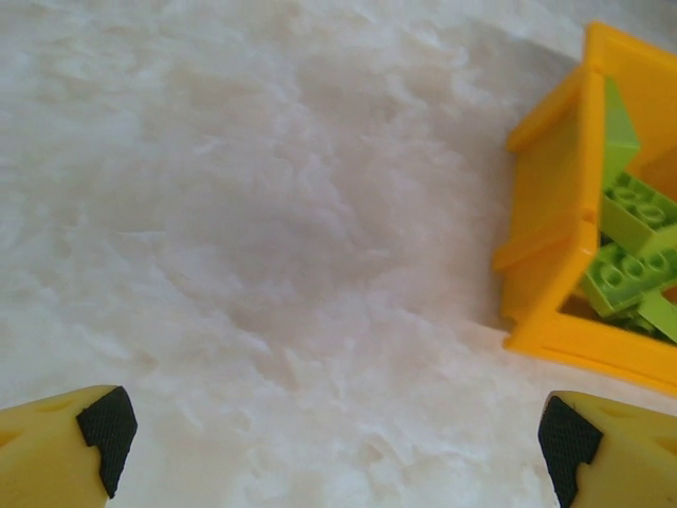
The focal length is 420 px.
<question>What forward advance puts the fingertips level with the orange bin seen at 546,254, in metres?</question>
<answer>0.116 m in the pointing direction.</answer>
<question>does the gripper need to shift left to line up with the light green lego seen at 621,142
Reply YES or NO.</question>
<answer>NO</answer>
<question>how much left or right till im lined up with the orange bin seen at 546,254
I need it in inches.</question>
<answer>Roughly 4.1 in right.</answer>
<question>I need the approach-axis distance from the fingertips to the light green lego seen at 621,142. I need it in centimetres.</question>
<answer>I'd say 14.5 cm.</answer>
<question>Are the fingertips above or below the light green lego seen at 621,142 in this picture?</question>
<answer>The fingertips appear below the light green lego seen at 621,142 in the picture.</answer>
